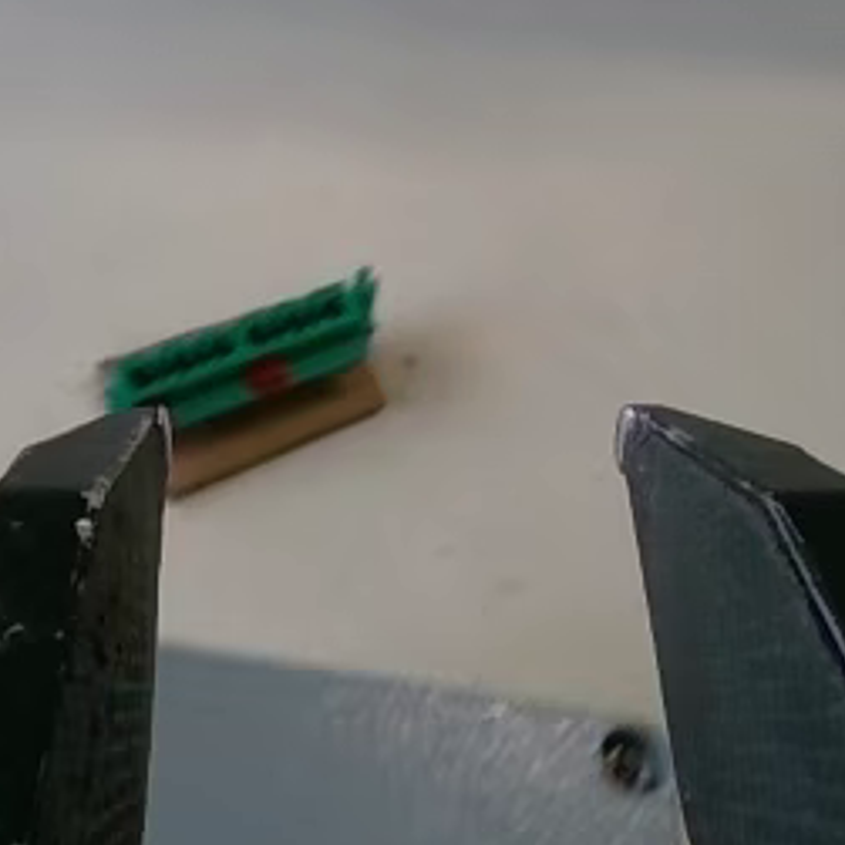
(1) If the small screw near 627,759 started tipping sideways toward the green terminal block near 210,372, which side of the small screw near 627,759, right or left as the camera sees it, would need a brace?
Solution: Left
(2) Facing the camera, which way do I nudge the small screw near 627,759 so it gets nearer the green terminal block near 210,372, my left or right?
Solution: Right
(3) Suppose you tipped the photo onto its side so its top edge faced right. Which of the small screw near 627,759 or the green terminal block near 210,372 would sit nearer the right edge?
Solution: The green terminal block
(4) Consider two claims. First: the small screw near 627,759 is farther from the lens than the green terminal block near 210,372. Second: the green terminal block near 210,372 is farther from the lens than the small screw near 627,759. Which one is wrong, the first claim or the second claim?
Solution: The first claim
